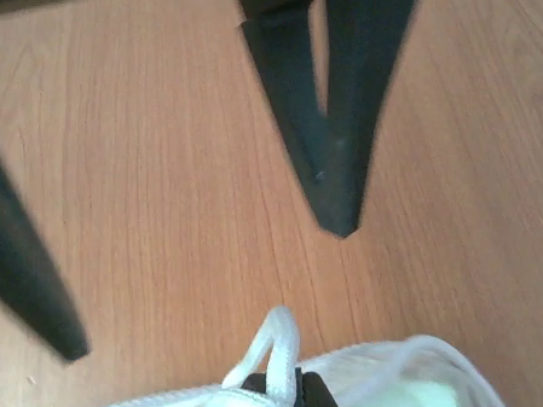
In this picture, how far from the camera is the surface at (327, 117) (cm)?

11.1 centimeters

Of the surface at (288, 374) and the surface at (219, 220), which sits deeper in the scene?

the surface at (219, 220)

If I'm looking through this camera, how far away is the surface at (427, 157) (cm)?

31.0 centimeters

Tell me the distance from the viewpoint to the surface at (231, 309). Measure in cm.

26.5 centimeters

